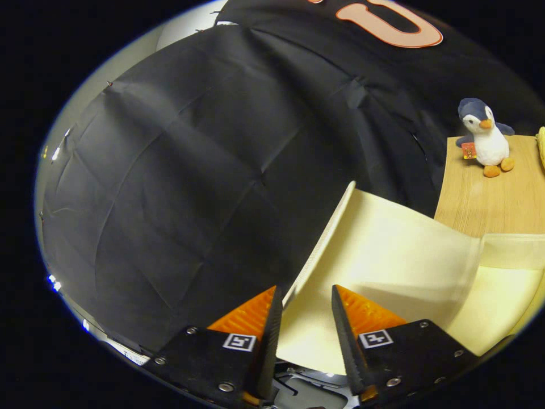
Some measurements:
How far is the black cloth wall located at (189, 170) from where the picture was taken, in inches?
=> approx. 19 in
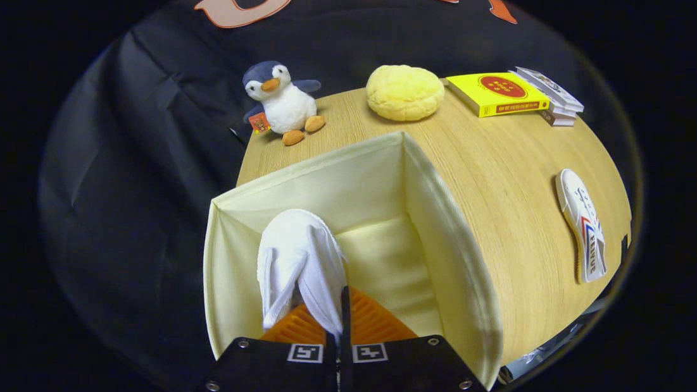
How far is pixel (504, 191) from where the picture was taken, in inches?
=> approx. 11 in
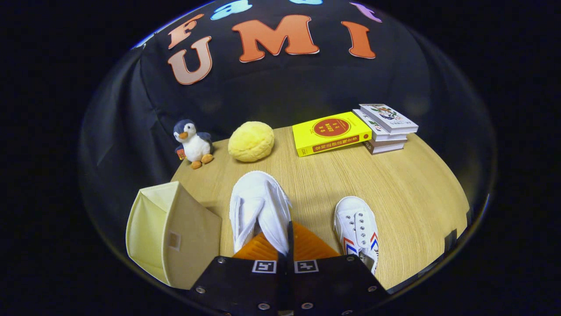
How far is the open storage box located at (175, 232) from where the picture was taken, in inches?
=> approx. 6 in
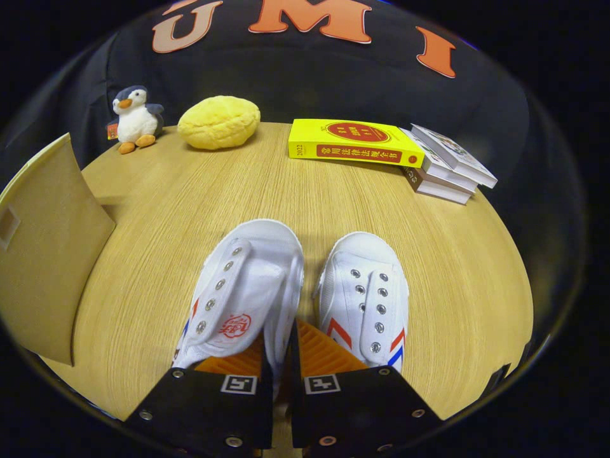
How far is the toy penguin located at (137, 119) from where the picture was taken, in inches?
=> approx. 12 in
